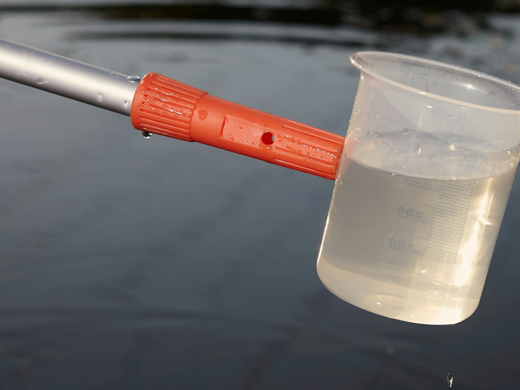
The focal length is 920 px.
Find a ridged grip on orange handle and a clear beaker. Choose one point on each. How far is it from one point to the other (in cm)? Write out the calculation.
Ridged grip on orange handle: pixel (232, 127), depth: about 45.9 cm
Clear beaker: pixel (424, 186), depth: about 42.6 cm
Gap in the image plane: about 9.6 cm
Depth gap = 45.9 - 42.6 = 3.3 cm
Straight-line distance = sqrt(gap in the image plane^2 + depth gap^2) = sqrt(9.6^2 + 3.3^2) = 10.2 cm
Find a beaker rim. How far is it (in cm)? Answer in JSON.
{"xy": [457, 69], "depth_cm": 46.0}
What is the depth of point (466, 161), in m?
0.42
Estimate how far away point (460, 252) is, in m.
0.43
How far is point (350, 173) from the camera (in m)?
0.45
